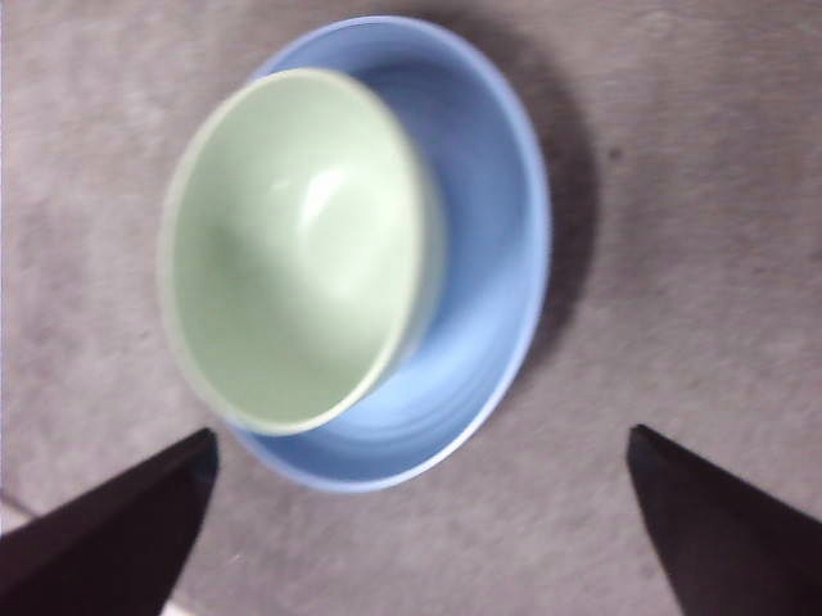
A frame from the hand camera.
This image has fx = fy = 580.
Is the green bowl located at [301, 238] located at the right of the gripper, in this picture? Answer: no
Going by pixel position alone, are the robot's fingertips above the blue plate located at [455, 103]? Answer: no
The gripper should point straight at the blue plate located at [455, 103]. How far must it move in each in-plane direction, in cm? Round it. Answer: right: 1cm, up: 6cm
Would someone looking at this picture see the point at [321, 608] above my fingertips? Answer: no
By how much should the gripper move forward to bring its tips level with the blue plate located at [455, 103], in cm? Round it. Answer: 15cm
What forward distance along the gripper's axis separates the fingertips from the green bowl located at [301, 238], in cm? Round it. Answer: 17cm
